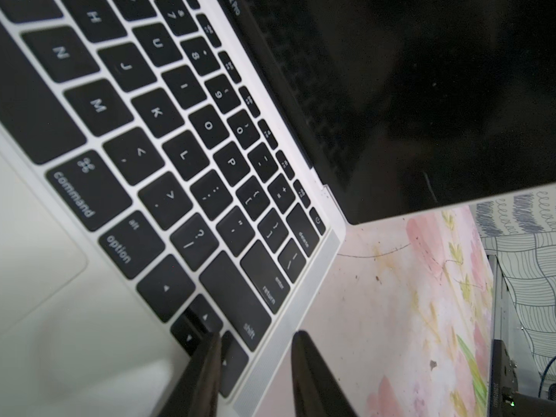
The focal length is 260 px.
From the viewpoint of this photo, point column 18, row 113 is 3 inches away.
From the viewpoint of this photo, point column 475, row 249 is 19 inches away.
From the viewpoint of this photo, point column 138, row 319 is 3 inches away.
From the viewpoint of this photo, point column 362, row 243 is 8 inches away.
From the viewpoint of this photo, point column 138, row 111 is 4 inches away.
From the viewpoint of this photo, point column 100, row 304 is 3 inches away.
